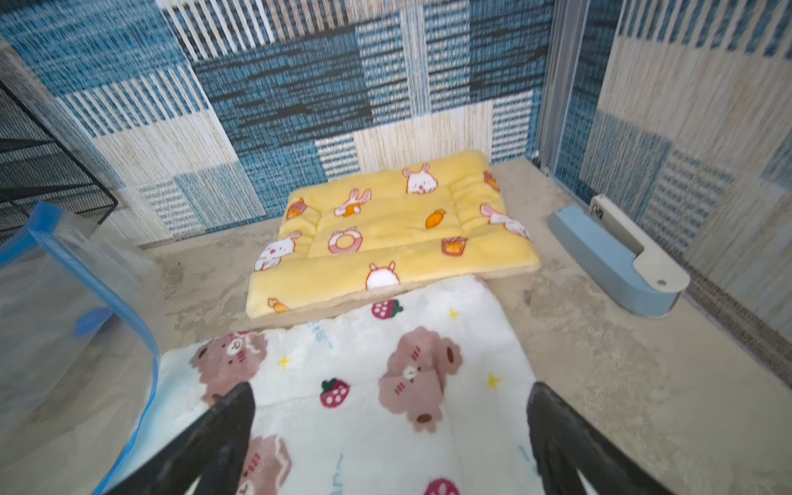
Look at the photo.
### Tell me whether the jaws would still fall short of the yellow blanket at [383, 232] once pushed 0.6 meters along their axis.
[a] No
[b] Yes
[a] No

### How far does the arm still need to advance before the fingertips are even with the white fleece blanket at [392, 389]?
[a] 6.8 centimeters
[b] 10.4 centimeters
[b] 10.4 centimeters

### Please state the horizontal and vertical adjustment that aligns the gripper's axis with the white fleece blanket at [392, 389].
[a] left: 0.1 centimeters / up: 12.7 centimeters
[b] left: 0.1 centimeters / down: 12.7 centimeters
[b] left: 0.1 centimeters / down: 12.7 centimeters

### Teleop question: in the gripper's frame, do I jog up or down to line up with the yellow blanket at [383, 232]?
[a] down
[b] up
[a] down

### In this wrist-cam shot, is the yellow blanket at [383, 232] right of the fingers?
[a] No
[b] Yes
[a] No

